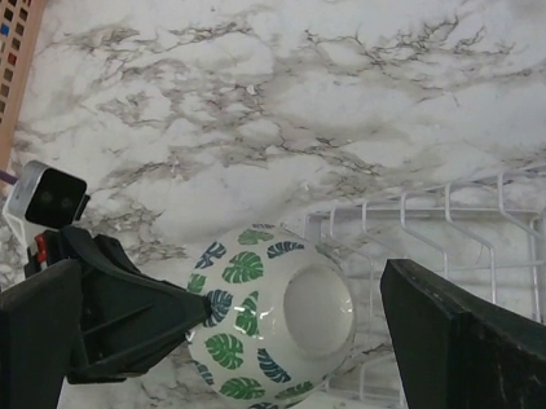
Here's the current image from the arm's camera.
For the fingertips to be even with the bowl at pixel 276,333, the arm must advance 5cm.
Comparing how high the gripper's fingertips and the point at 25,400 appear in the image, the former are higher.
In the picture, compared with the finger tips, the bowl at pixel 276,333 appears lower.
